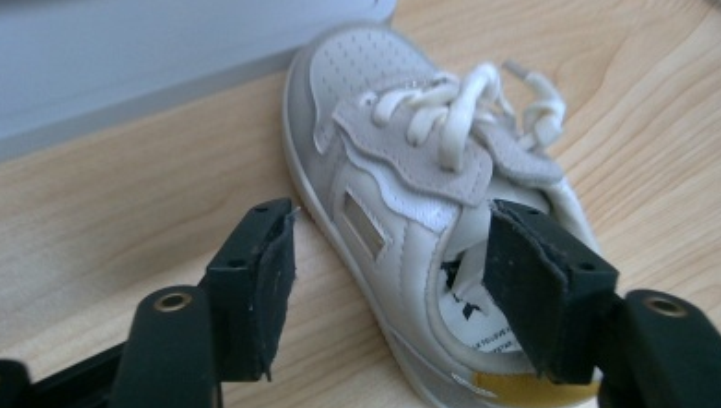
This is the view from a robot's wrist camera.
Depth-wise, how much farther is pixel (x=128, y=19) than the small white shoe @ (x=423, y=215)? Roughly is fine. Answer in a sentence. Seen from the camera, pixel (x=128, y=19) lies further off than the small white shoe @ (x=423, y=215) by about 7 centimeters.
I'd like the distance from the camera to pixel (x=626, y=348). Roughly is fine. Answer in a sentence. In camera coordinates, pixel (x=626, y=348) has a depth of 6 centimeters.
Is the distance from the camera to pixel (x=39, y=108) greater than the distance to pixel (x=496, y=287)? Answer yes or no. yes
30 centimeters: is pixel (x=310, y=384) farther than that from the camera? Answer yes or no. no
How far back from the lens is pixel (x=83, y=268)? Roughly is fine. Answer in a sentence. The distance between the camera and pixel (x=83, y=268) comes out to 15 centimeters.
